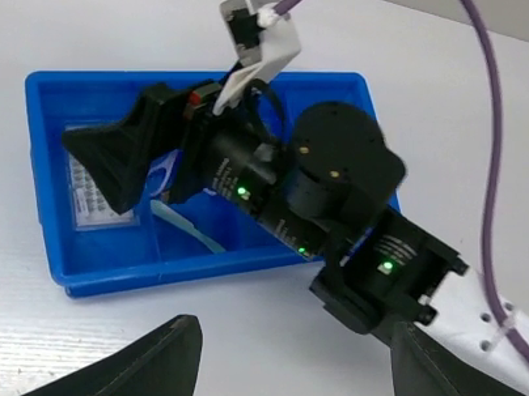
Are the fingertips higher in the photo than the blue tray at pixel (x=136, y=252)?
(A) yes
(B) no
B
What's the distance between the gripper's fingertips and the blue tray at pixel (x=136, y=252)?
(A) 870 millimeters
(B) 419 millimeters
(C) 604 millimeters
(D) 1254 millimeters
B
